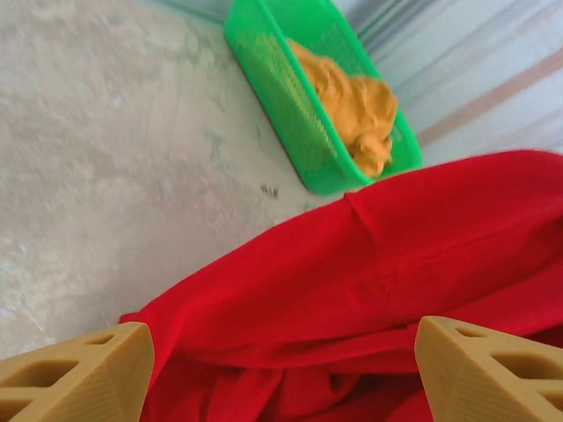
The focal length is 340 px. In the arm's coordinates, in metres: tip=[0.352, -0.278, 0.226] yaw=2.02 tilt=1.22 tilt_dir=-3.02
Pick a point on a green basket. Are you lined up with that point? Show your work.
Green basket: pixel (286, 114)
Going straight down, the gripper lands at: (72, 404)
Offset right in the image ~ 0.136 m
Offset up in the image ~ 0.349 m
Image right, in the arm's axes = (cos(yaw), sin(yaw)) = (cos(2.02), sin(2.02)) = (-0.434, 0.901)
Image up, in the arm's axes = (-sin(yaw), cos(yaw)) = (-0.901, -0.434)
Move = offset right * image right + offset up * image up = 0.136 * (-0.434, 0.901) + 0.349 * (-0.901, -0.434) = (-0.373, -0.029) m
New position = tip + move = (0.352, -0.278) + (-0.373, -0.029) = (-0.021, -0.307) m
Distance to move = sqrt((-0.373)**2 + (-0.029)**2) = 0.374 m
Lined up (within 0.02 m)? 0.374 >= 0.02, so no
